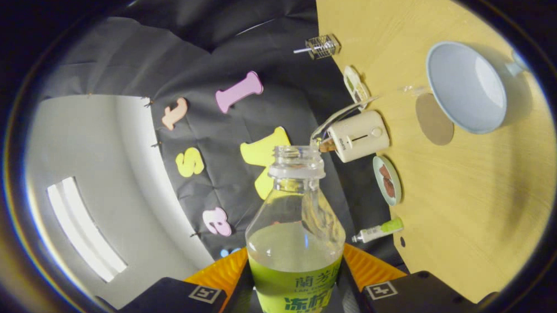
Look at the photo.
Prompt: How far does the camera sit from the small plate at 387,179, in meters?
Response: 0.54

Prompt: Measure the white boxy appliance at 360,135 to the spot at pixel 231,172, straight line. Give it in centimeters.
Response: 73

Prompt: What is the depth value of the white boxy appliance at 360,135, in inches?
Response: 19

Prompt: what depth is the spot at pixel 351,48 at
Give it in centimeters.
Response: 44

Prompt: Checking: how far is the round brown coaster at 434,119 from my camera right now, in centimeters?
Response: 24

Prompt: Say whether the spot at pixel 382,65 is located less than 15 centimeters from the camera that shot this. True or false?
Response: false

